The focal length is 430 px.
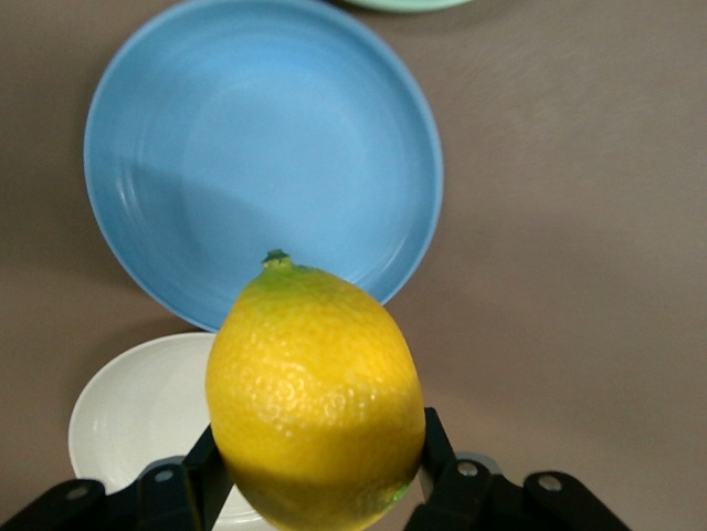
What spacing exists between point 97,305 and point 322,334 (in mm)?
231

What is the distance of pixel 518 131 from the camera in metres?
0.246

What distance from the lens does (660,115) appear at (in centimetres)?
24.6

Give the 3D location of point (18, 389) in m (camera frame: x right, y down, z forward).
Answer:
(-0.240, 0.087, 0.300)

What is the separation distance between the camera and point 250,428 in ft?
0.360

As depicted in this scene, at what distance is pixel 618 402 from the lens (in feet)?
1.095

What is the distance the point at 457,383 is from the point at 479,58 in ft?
0.716

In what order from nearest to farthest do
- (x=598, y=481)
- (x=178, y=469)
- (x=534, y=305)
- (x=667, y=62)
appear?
(x=178, y=469) < (x=667, y=62) < (x=534, y=305) < (x=598, y=481)

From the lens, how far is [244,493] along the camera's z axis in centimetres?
12.3

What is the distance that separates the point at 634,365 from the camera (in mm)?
320

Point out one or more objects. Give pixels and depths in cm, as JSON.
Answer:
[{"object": "yellow lemon", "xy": [315, 398], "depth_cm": 10.8}, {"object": "blue plate", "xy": [265, 144], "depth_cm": 24.0}, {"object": "beige plate", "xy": [138, 410], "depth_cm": 30.4}]

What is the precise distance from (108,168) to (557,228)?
26.7 cm

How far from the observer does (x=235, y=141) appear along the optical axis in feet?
0.782

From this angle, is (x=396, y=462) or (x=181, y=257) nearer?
(x=396, y=462)

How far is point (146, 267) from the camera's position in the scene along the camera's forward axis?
0.246 metres

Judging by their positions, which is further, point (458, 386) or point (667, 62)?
point (458, 386)

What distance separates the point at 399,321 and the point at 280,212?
0.360 ft

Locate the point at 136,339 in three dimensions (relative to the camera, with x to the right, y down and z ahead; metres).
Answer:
(-0.150, 0.049, 0.290)
